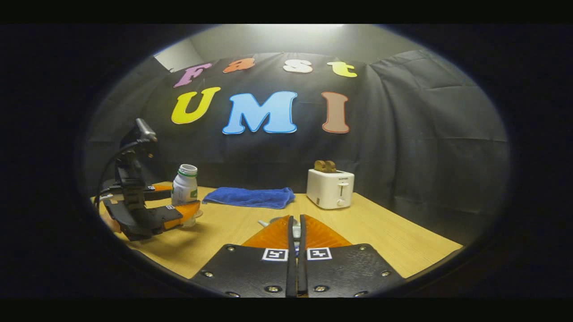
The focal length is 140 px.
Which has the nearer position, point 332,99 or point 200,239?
point 200,239

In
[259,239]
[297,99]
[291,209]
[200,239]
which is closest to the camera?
[259,239]

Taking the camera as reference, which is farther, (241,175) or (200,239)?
(241,175)

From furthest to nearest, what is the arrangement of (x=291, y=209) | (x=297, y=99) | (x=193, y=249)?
(x=297, y=99) > (x=291, y=209) > (x=193, y=249)

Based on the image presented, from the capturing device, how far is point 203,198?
18.63 inches

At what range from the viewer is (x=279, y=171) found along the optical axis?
66.5 centimetres

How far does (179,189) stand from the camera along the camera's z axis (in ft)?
0.658

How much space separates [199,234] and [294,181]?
51.5 cm

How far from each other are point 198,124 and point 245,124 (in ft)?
1.024

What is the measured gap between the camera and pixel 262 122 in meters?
0.615

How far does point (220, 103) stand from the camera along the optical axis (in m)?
0.593

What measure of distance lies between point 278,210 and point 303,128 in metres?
0.441

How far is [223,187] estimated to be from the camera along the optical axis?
68.4cm

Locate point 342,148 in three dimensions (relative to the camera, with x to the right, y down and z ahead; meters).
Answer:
(0.284, -0.137, 0.642)

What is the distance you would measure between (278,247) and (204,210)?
43.9 cm

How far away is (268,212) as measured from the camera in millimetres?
467

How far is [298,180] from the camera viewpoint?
0.676 metres

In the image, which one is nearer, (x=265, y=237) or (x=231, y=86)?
(x=265, y=237)

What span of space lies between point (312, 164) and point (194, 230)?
58.9 centimetres

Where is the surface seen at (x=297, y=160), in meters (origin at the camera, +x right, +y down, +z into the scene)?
(0.049, -0.063, 0.655)

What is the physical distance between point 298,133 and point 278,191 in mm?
322

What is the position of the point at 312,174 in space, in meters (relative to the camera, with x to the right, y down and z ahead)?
(0.109, 0.014, 0.582)

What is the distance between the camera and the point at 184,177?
0.680 ft
